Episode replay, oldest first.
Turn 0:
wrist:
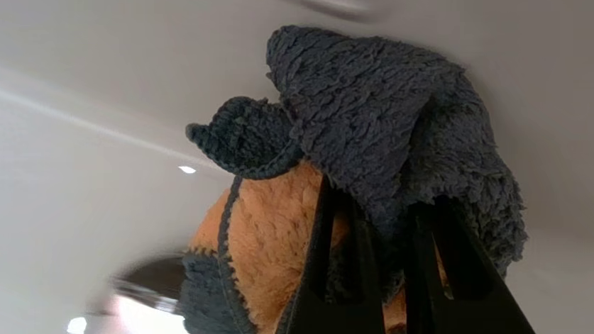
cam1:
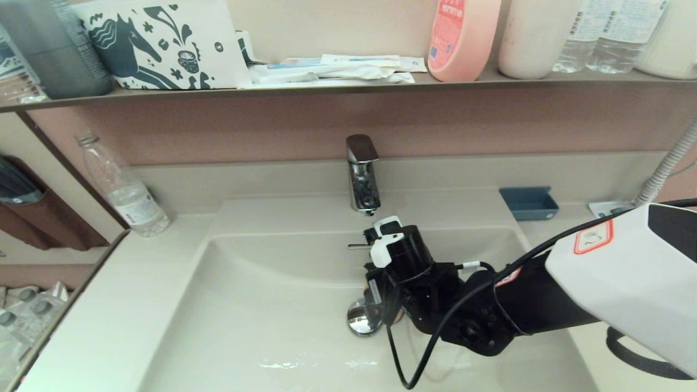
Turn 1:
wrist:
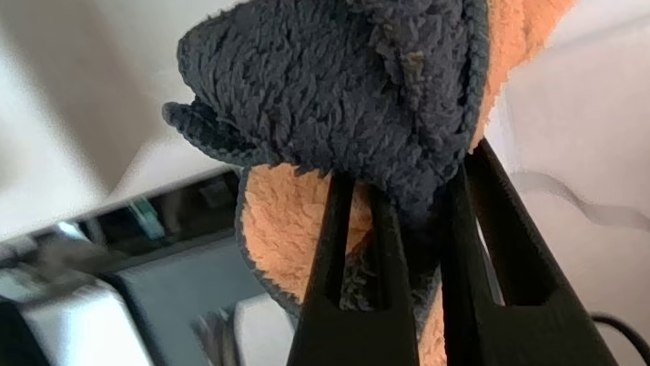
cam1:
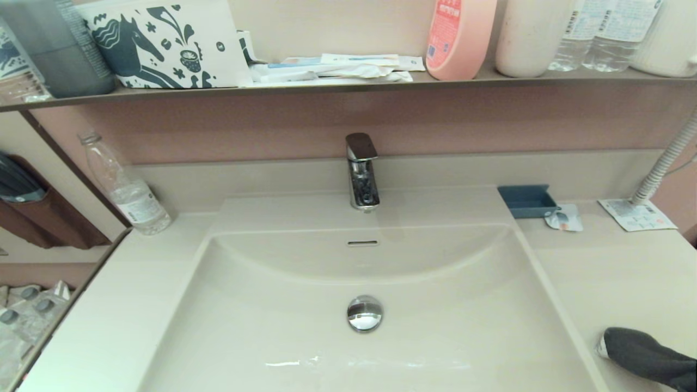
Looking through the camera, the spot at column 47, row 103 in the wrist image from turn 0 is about 7 in away.
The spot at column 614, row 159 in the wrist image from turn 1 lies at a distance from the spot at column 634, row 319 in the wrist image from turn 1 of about 19 in.
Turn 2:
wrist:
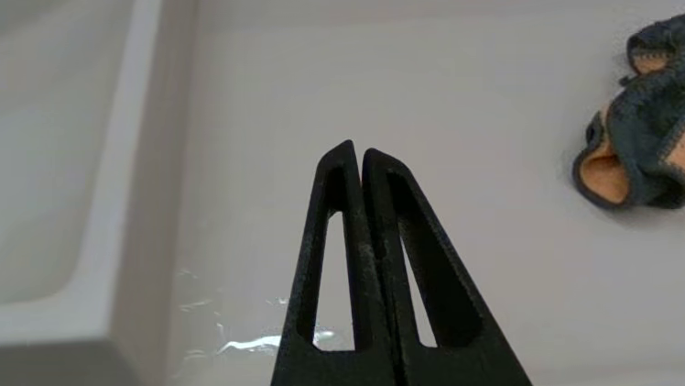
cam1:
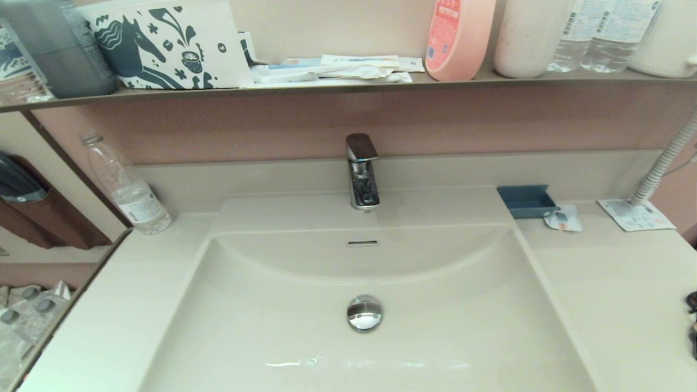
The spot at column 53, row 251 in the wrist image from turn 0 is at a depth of 7 in.
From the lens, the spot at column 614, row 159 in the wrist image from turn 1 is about 49 in away.
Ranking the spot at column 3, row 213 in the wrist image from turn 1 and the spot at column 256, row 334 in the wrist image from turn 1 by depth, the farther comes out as the spot at column 256, row 334 in the wrist image from turn 1.
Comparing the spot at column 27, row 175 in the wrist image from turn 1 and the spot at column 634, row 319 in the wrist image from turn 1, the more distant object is the spot at column 634, row 319 in the wrist image from turn 1.
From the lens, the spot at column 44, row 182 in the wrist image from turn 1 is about 7 in away.
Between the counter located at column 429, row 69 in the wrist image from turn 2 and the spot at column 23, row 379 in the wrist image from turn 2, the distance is 10 in.
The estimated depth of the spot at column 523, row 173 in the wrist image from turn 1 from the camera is 49 in.
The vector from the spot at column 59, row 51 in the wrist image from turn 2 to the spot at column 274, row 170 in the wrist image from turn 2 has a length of 9 in.
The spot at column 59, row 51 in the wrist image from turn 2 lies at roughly 17 in from the camera.
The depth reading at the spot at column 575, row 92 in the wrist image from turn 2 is 13 in.
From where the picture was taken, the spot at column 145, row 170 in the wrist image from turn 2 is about 10 in away.
